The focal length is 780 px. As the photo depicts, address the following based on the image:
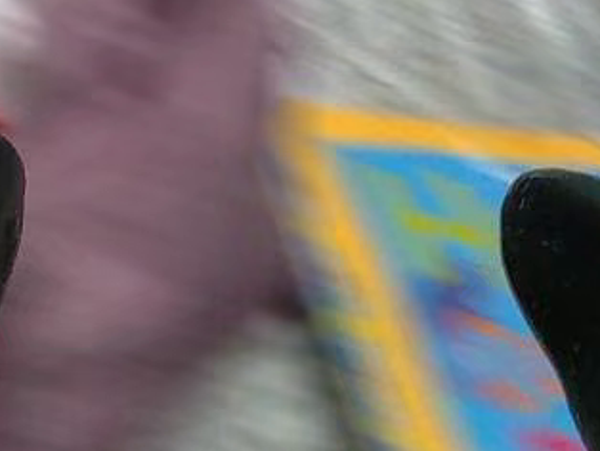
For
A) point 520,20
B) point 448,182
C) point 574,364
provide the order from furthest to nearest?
point 520,20 > point 448,182 > point 574,364

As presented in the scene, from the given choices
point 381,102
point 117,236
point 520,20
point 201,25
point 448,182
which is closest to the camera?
point 117,236

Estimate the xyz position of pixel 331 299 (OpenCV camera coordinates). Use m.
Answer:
(0.007, 0.018, 0.196)

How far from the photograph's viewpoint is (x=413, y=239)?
0.21 meters

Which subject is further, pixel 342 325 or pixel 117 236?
pixel 342 325

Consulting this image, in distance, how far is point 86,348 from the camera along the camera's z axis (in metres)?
0.11

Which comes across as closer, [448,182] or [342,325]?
[342,325]

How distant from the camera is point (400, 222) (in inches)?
8.46

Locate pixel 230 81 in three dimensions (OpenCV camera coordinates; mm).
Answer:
(-12, -24, 129)

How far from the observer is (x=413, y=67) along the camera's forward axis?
0.976 feet

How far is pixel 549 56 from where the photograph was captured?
0.34 m

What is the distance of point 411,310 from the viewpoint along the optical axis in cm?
19.6

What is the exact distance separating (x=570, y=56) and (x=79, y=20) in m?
0.26

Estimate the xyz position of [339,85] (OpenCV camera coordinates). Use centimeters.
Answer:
(1.4, -4.9, 27.1)

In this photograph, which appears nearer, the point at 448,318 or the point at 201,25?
the point at 201,25

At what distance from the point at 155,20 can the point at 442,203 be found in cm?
11.2

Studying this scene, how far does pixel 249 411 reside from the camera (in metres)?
0.18

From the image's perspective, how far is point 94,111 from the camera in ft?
0.43

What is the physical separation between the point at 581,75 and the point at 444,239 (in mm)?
166

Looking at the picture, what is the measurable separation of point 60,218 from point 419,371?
4.01 inches

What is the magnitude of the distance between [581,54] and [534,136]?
8.7 cm

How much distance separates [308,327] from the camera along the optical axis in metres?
0.20
